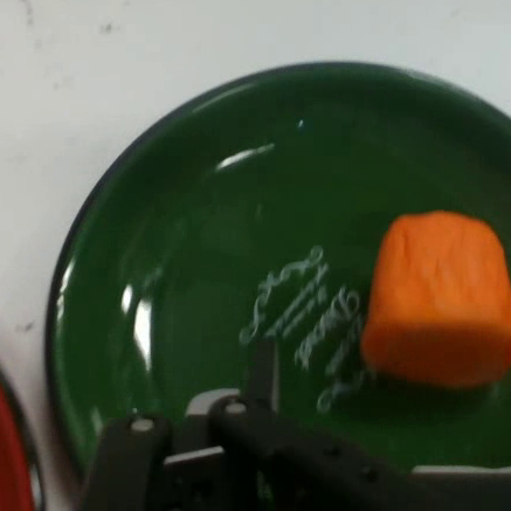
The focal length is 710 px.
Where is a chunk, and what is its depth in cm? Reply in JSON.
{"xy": [442, 298], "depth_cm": 24.0}
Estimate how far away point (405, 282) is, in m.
0.245
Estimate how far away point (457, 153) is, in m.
0.316
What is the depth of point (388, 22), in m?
0.371
